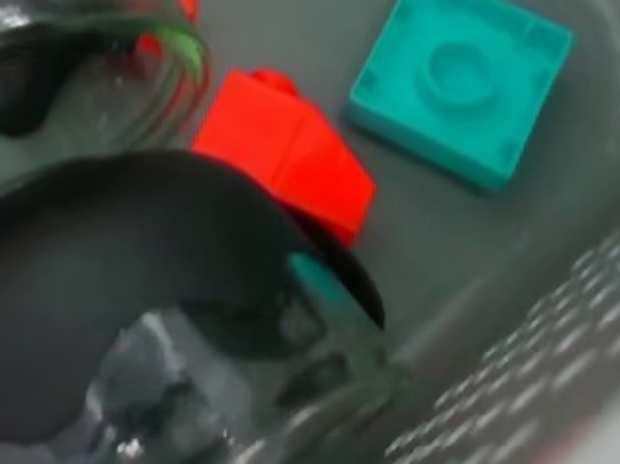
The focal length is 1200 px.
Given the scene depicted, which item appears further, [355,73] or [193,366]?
[355,73]

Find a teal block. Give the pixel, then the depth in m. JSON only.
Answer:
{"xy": [463, 71], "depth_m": 0.223}

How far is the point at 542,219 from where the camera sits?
0.730 feet

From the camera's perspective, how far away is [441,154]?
21.7 centimetres

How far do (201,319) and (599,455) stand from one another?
0.283 feet

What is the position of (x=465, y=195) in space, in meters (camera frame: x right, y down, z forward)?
(0.028, -0.007, 0.223)

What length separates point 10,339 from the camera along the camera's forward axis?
0.130 m

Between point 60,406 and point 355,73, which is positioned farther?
point 355,73

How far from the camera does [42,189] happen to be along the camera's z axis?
0.468 ft

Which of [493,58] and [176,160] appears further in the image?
[493,58]

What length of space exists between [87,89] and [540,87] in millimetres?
82

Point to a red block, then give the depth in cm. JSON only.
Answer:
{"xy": [290, 148], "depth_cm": 20.4}

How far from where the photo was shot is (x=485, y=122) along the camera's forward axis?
219mm

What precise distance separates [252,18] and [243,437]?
0.362 ft

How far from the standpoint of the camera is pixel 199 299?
0.139m

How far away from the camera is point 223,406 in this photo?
0.137 meters

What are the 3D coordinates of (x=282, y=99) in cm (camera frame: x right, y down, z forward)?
(-0.5, -2.3, 20.7)

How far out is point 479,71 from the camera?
223 mm

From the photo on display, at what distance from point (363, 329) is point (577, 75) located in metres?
0.095
